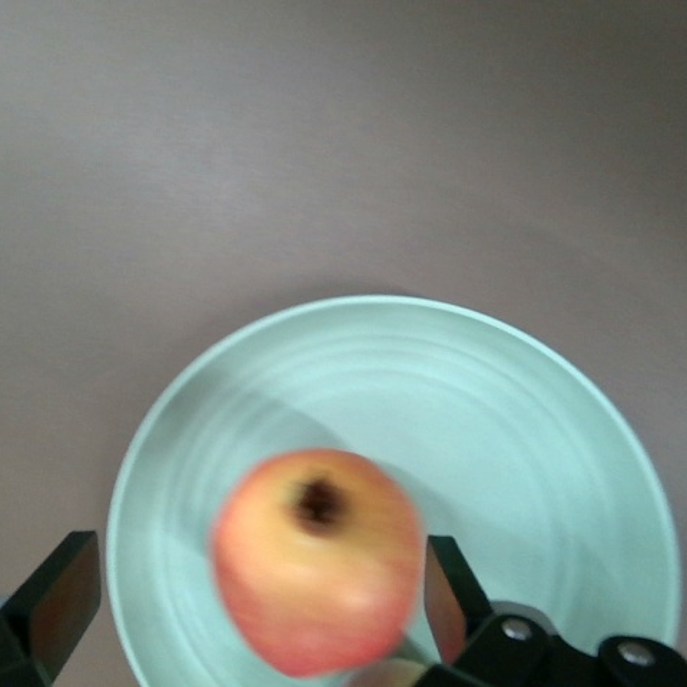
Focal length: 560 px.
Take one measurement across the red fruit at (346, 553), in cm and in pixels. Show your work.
Actual size ≈ 7.7 cm
Edges: (218, 586), (422, 535)
Size in pixels = √((422 − 218)² + (586 − 535)²) = 210 px
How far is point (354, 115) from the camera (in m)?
0.242
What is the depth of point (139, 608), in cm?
24.5
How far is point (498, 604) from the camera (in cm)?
23.0
